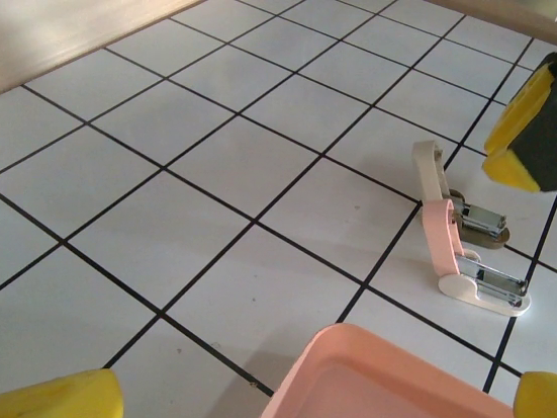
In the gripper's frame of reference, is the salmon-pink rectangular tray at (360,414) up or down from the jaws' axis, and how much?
Down by 120 millimeters.
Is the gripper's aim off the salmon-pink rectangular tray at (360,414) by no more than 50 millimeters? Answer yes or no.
No.
